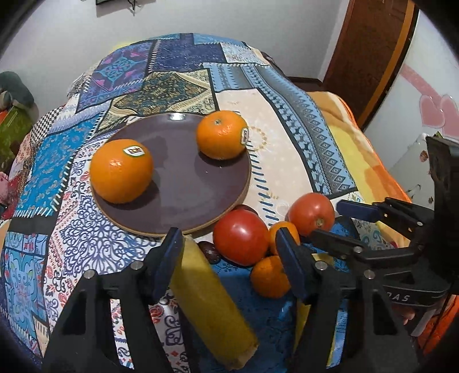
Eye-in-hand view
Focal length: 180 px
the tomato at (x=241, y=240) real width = 4.7 centimeters
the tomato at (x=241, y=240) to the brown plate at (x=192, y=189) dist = 8.5 centimeters
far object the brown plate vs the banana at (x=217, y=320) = the brown plate
